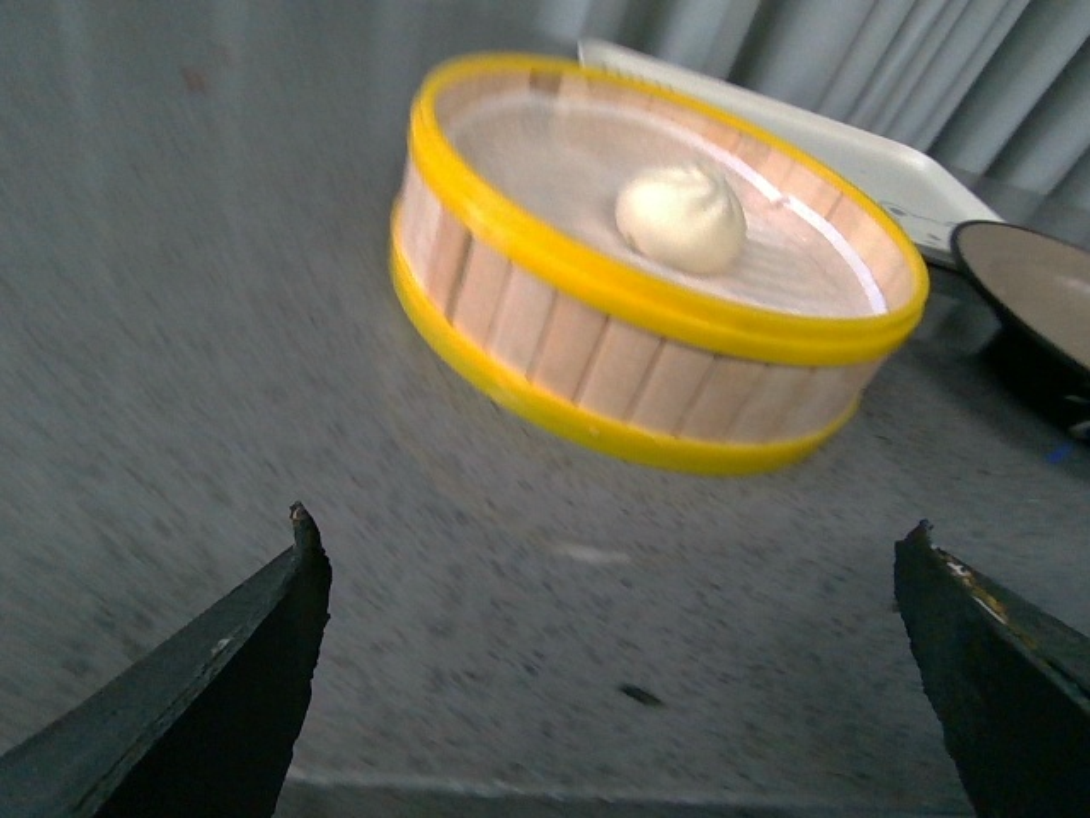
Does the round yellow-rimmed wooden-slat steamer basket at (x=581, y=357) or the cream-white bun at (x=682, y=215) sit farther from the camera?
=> The cream-white bun
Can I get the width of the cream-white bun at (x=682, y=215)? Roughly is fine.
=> 57 mm
